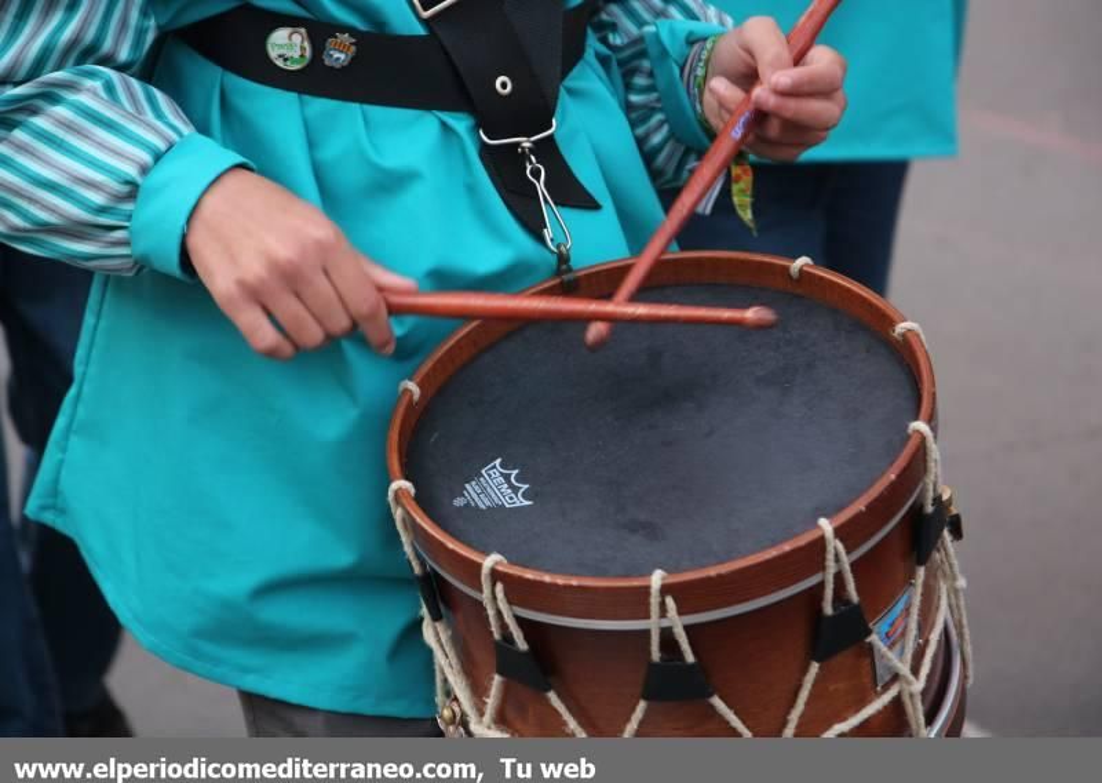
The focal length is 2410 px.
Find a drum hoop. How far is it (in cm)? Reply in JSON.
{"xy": [718, 571], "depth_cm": 145.7}
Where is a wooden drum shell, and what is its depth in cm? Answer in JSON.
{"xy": [701, 596], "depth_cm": 146.6}
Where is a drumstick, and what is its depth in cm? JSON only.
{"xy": [568, 308], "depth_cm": 154.0}
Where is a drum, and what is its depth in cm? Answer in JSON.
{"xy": [685, 517], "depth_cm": 153.1}
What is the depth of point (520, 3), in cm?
166.6
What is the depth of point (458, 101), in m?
1.648
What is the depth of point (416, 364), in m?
1.671
